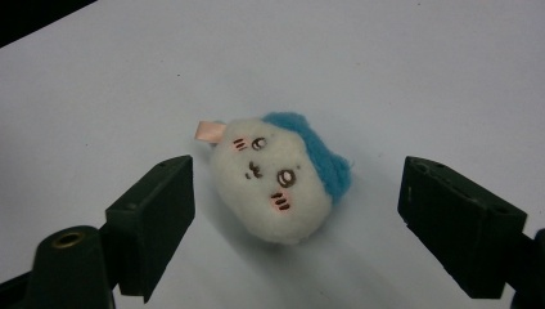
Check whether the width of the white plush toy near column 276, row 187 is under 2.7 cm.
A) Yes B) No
B)
